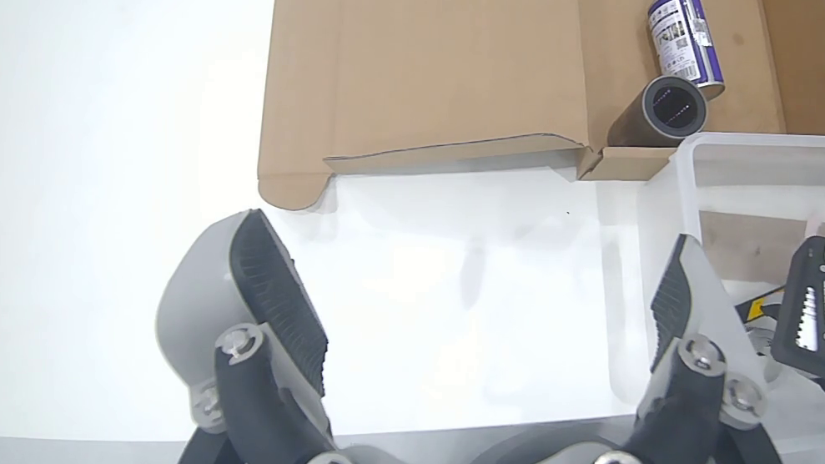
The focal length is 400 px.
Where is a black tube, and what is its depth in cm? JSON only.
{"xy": [669, 111], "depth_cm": 30.6}
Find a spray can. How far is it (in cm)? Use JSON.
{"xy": [680, 32], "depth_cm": 33.1}
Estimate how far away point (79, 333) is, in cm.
31.1
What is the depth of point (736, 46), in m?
0.376
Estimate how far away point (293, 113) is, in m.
0.341
